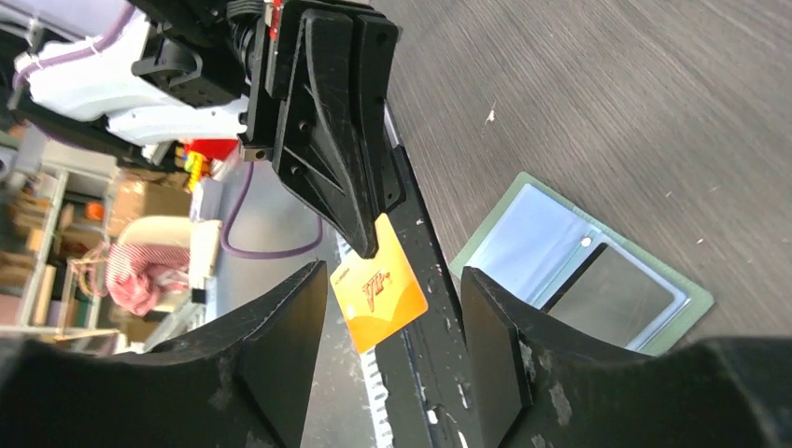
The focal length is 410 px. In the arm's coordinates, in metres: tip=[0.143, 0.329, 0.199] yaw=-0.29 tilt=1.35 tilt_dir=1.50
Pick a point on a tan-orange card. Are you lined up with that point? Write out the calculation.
Tan-orange card: at (380, 298)
Going straight down, the gripper lands at: (578, 323)
Gap right in the picture ≈ -0.053 m
Gap up in the picture ≈ 0.005 m
Picture right, in the arm's axes = (cos(yaw), sin(yaw)) = (cos(-0.29), sin(-0.29)) = (0.958, -0.286)
Picture up, in the arm's axes = (-sin(yaw), cos(yaw)) = (0.286, 0.958)
Move = gap right × picture right + gap up × picture up = -0.053 × (0.958, -0.286) + 0.005 × (0.286, 0.958) = (-0.049, 0.020) m
Goal = tip + move = (0.143, 0.329) + (-0.049, 0.020) = (0.094, 0.349) m
Distance to move = √((-0.049)² + 0.020²) = 0.053 m
Lined up (within 0.02 m)? 0.053 ≥ 0.02, so no
